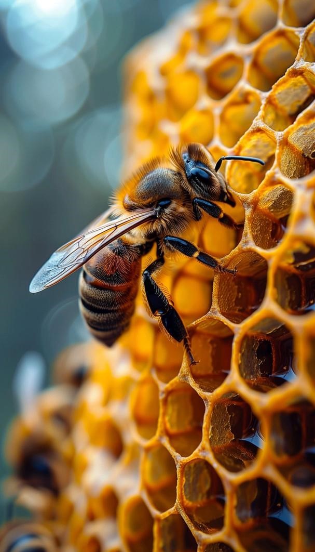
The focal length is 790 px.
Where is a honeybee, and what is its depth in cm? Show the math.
Location: (137, 234)
Edge pixels: (84, 317), (211, 157)
Size in the image = √((211 − 84)² + (317 − 157)²) = 204 px
Actual size ≈ 1.4 cm
Depth = focal length × actual size / size in the image = 790 × 1.4 / 204 = 5.4 cm
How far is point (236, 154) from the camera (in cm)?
5.2
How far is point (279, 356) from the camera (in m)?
0.049
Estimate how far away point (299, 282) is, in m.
0.048
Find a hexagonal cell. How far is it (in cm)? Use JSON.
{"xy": [203, 496], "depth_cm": 5.1}
